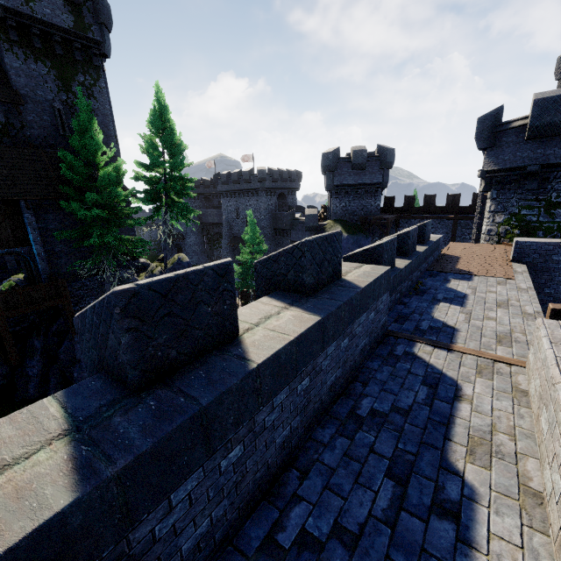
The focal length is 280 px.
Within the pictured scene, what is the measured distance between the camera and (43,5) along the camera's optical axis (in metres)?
18.5

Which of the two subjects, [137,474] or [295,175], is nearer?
[137,474]

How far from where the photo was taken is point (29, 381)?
1728 centimetres

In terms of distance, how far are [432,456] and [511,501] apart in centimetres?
82

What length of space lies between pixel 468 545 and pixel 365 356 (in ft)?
10.5

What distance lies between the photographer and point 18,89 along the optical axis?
18.6 metres

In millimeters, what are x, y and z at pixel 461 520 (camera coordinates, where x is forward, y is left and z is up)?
(2957, -1908, -2527)

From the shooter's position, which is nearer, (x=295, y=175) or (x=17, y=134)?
(x=17, y=134)

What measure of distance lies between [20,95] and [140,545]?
1063 inches

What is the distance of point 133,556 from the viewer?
6.60ft

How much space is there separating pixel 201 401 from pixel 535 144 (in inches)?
810

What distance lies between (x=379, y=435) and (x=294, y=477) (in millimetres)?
1386

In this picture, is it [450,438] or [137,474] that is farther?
[450,438]

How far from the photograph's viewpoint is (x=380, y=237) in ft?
102

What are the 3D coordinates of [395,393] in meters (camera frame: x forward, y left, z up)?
(4.88, -2.00, -1.96)

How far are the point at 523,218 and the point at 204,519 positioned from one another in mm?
21018

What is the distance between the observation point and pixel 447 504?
10.3 feet

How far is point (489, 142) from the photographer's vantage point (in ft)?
56.5

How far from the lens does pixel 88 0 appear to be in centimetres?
2036

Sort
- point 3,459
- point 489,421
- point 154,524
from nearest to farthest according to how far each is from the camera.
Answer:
point 3,459
point 154,524
point 489,421

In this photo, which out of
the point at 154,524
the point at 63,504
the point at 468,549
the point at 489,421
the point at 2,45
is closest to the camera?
the point at 63,504

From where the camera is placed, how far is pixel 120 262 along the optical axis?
2231 cm

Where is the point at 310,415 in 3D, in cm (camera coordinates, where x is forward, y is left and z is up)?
(408, -44, -196)
